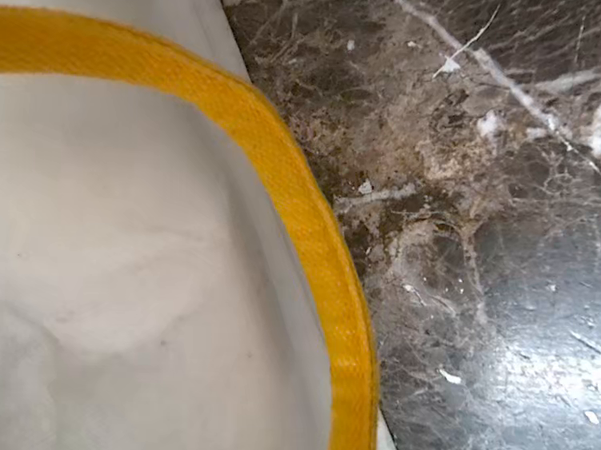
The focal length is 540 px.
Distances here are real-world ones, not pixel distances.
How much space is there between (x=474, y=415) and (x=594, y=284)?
7.7 centimetres

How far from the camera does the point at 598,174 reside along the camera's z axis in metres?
0.180

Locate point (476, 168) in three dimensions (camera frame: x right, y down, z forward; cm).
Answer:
(7.1, -2.1, 20.7)

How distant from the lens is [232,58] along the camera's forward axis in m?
0.262

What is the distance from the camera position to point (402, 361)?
0.813ft

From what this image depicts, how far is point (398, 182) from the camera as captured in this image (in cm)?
22.9

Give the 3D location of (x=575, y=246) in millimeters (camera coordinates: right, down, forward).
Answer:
(103, 7, 190)

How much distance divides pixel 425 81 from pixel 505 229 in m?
0.064

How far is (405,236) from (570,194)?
0.072 m

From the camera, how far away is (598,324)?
191 millimetres

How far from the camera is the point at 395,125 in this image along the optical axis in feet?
0.735

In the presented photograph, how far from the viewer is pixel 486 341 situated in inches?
8.67

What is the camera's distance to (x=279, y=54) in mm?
252

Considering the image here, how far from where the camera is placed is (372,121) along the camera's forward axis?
0.230m

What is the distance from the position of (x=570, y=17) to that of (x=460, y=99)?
1.89 inches

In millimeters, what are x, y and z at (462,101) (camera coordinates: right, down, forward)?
(65, -46, 204)
